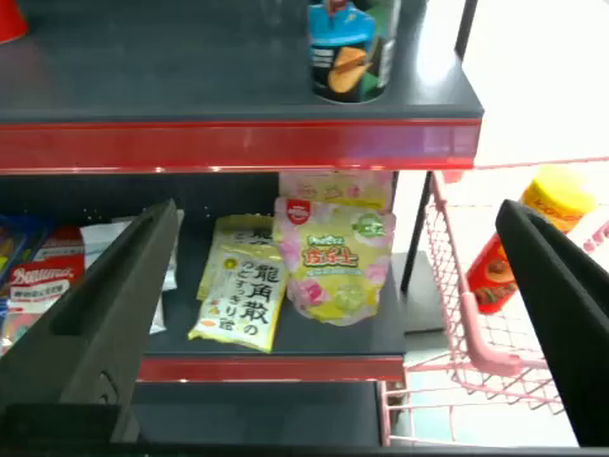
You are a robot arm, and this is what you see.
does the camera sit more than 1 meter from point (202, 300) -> No
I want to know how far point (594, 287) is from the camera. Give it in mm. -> ~88 millimeters
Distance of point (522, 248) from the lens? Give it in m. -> ~0.109 meters
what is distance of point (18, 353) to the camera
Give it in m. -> ~0.071 meters
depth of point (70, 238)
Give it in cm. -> ~78.6 centimeters
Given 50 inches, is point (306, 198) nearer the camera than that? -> Yes
